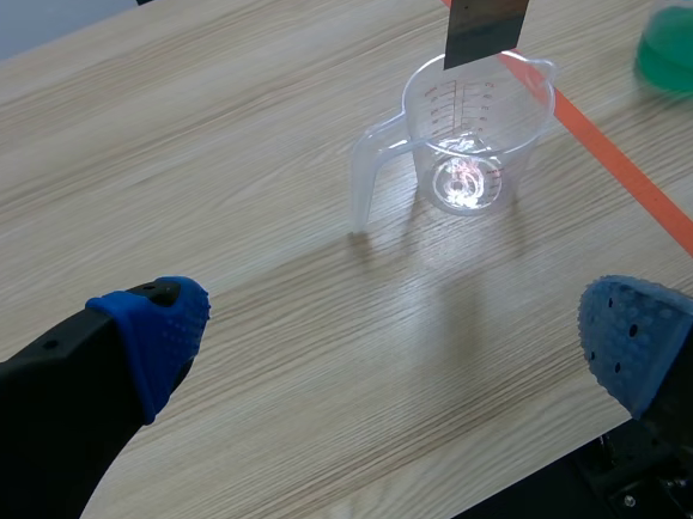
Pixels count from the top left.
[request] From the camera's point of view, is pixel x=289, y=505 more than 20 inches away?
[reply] no
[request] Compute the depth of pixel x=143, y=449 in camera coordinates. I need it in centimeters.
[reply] In this image, the depth of pixel x=143, y=449 is roughly 30.3 centimeters.
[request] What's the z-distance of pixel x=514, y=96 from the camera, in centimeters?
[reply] The z-distance from the camera to pixel x=514, y=96 is 32.3 centimeters.
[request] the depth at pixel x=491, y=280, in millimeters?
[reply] Seen from the camera, pixel x=491, y=280 lies at a depth of 326 millimeters.
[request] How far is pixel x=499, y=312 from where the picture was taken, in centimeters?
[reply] The depth of pixel x=499, y=312 is 31.4 centimeters.
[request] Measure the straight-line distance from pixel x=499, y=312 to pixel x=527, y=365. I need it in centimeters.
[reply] The Euclidean distance from pixel x=499, y=312 to pixel x=527, y=365 measures 3.9 centimeters.
